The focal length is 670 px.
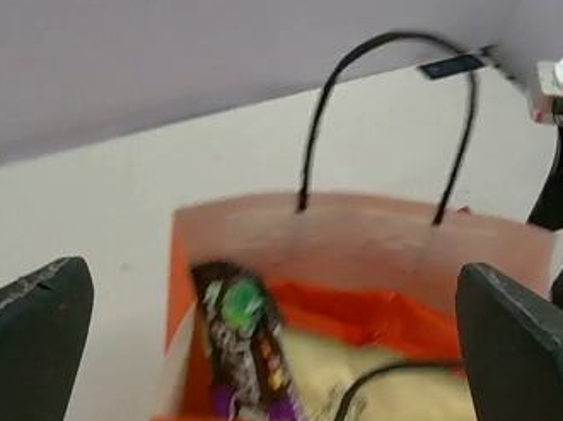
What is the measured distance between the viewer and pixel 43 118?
690 millimetres

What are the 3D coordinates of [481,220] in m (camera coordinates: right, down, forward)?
(0.108, 0.005, 0.359)

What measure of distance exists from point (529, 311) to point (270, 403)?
0.751ft

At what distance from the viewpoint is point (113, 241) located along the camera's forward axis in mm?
644

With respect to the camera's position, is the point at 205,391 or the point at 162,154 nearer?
the point at 205,391

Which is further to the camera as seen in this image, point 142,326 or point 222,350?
point 142,326

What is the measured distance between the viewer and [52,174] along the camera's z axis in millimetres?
690

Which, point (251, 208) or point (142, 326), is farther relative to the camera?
point (142, 326)

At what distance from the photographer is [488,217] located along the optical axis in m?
0.358

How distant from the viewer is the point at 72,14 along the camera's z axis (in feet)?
2.039

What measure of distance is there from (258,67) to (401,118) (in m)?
0.191

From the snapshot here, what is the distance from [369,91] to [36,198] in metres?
0.431

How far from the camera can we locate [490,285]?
0.125m

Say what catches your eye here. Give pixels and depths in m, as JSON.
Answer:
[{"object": "cream chip bag", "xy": [401, 403], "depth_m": 0.327}, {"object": "dark candy packet", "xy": [244, 350], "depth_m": 0.312}]

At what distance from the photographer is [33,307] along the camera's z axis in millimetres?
121

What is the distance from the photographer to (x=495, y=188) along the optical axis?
30.40 inches

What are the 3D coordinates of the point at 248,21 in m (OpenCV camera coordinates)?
(-0.036, -0.207, 0.730)

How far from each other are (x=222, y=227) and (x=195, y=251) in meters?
0.018
